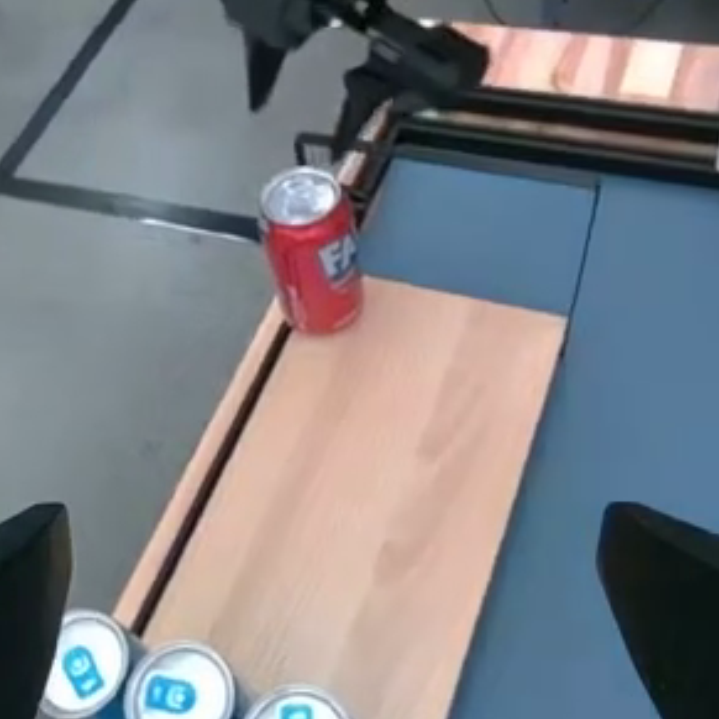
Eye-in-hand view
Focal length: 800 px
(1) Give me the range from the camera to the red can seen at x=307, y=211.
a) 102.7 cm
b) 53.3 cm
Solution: b
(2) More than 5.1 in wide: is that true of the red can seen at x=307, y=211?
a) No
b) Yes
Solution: a
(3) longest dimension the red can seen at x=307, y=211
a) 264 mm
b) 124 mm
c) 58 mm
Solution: b
